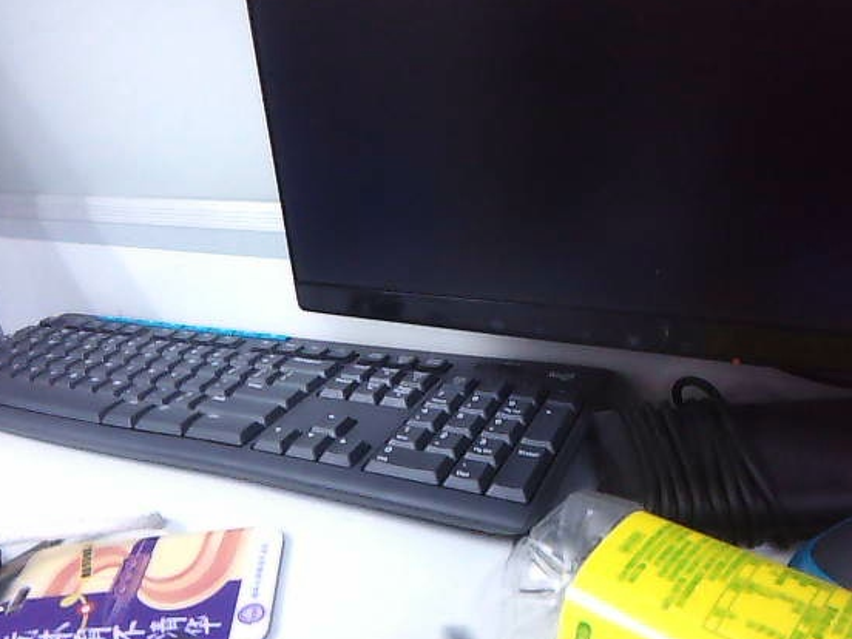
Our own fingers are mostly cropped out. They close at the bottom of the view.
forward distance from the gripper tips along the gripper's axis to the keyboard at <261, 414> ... 24.8 cm
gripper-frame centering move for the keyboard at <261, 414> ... left 6.8 cm; down 14.2 cm
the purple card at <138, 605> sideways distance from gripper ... left 9.8 cm
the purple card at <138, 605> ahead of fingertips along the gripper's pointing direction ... 13.0 cm
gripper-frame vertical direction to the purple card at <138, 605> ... down
